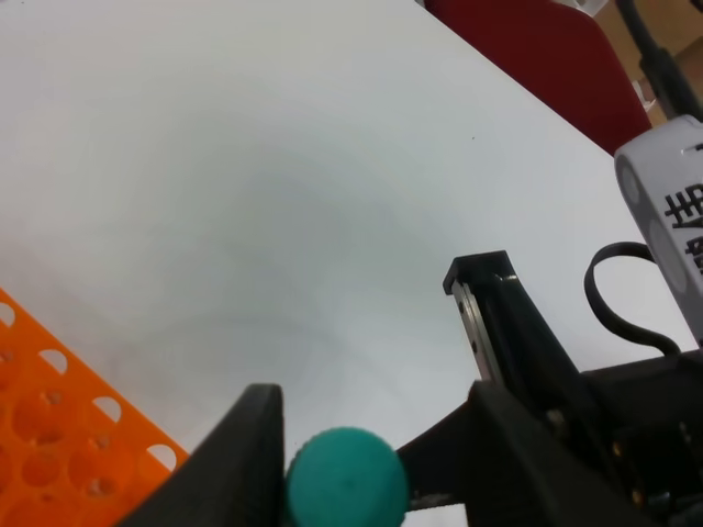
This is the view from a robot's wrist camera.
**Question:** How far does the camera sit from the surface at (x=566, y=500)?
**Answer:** 8.4 cm

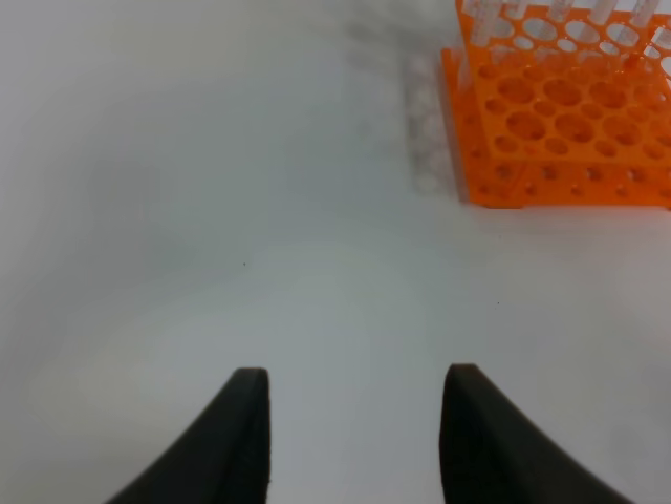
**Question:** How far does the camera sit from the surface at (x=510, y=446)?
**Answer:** 9.2 cm

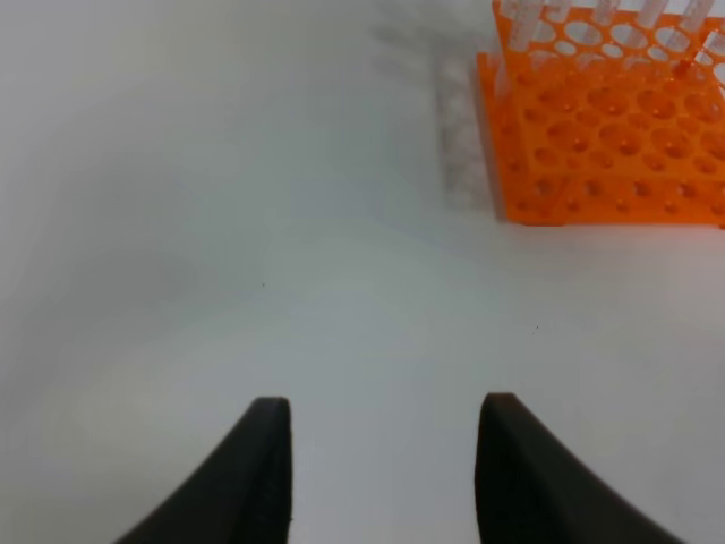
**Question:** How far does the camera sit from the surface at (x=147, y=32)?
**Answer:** 53.6 cm

